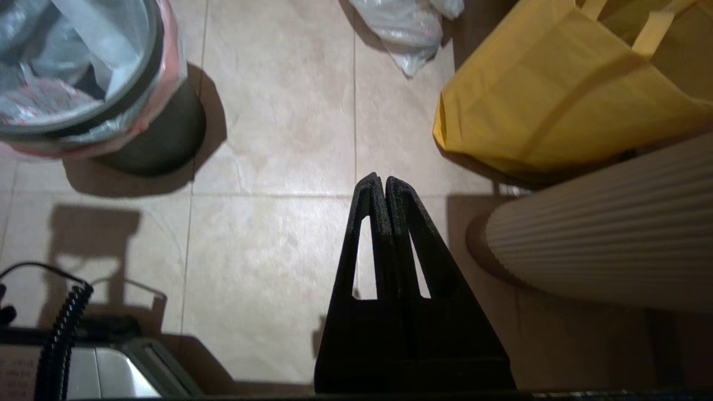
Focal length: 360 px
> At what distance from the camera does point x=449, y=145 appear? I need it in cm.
67.1 cm
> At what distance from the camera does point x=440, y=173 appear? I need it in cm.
70.5 cm
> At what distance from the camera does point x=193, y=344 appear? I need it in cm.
60.7 cm
